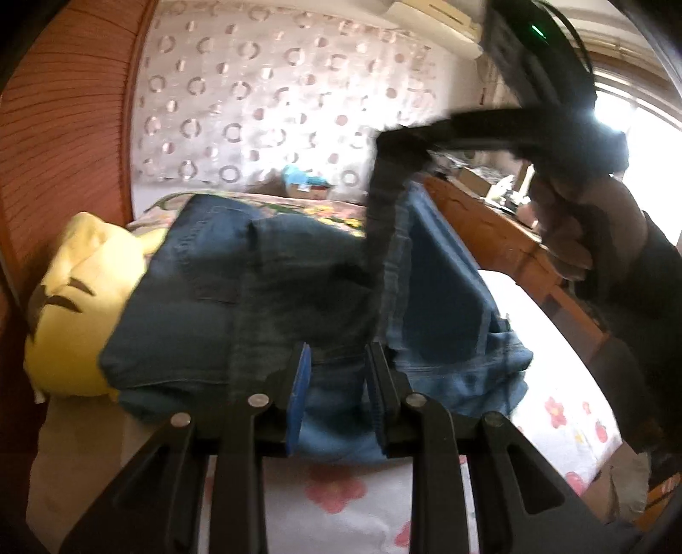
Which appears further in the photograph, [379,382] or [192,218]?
[192,218]

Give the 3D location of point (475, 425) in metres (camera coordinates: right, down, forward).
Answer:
(0.043, 0.044, 0.064)

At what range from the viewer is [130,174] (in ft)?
2.44

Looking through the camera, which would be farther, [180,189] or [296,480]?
[180,189]

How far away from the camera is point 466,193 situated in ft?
5.46

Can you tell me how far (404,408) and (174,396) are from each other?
149 millimetres

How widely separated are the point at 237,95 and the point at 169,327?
1848mm

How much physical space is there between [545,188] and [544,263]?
1416 mm

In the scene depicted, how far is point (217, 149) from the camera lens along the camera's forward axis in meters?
1.55

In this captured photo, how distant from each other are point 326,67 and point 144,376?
79.41 inches

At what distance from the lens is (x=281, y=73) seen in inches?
52.55

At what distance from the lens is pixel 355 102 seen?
63.05 inches

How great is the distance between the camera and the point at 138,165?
1.38 meters

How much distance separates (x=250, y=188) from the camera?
1.82 metres

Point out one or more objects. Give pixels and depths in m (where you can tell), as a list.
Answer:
- yellow plush toy (81, 307)
- blue jeans (273, 307): 0.211 m
- wooden dresser (512, 239): 1.330 m

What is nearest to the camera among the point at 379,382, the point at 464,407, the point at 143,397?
the point at 379,382

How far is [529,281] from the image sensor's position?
3.988 ft

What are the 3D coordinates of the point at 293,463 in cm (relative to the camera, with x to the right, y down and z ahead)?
(-3.4, 13.5, 15.9)
